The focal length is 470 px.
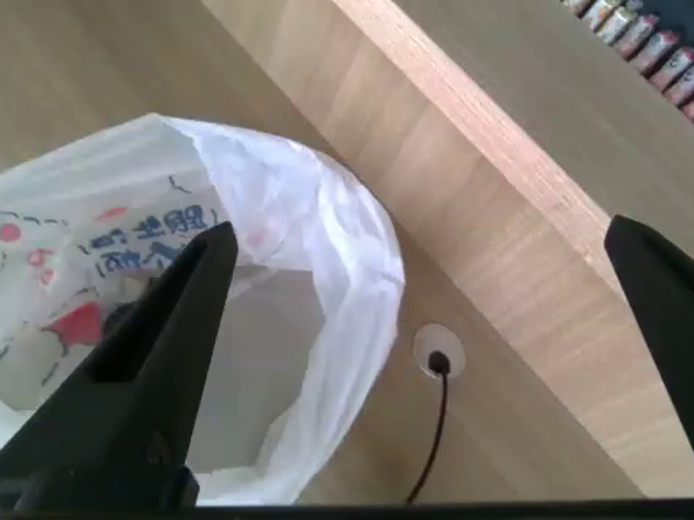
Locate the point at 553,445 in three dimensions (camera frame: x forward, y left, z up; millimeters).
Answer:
(459, -208, -188)

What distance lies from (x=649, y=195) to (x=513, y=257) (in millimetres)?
209

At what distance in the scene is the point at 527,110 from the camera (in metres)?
0.242

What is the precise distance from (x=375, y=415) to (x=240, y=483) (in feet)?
0.528

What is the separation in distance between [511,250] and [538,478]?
22.0 cm

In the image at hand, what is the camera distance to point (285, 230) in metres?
0.428

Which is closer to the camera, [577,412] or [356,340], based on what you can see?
[356,340]

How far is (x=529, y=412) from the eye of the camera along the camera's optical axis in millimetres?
470

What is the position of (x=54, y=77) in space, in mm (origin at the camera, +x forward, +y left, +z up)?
(482, 286, 180)

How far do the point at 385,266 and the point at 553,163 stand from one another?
17.7cm

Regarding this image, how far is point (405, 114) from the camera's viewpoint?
47.2 cm

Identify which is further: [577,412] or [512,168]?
[577,412]

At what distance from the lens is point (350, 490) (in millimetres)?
375

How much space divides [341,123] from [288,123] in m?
0.066

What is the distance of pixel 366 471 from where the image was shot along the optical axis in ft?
1.268

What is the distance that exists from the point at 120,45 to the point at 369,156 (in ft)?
0.977

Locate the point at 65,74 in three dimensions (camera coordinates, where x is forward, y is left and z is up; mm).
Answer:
(489, 279, 185)

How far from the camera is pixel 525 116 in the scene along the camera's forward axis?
239mm

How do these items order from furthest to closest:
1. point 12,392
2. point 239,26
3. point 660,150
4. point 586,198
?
point 239,26, point 12,392, point 660,150, point 586,198

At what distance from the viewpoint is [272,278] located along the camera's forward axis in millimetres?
439

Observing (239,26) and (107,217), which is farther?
(239,26)

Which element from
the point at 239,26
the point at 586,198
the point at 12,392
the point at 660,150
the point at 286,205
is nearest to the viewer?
the point at 586,198

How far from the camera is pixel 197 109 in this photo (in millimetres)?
526
